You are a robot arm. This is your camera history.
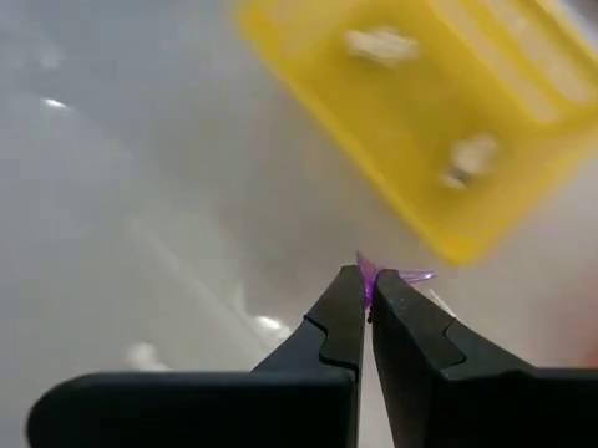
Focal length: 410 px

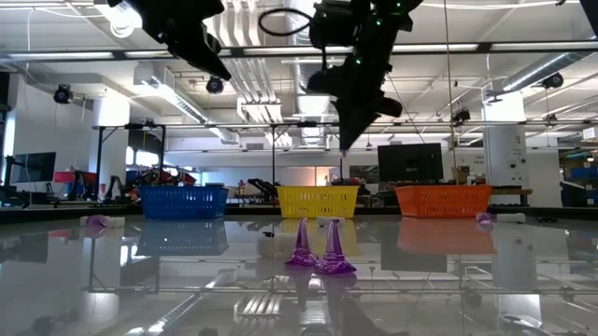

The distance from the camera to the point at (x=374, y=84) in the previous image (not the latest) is 22.7 centimetres.
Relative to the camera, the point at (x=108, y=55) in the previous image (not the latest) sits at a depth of 24.5 centimetres.
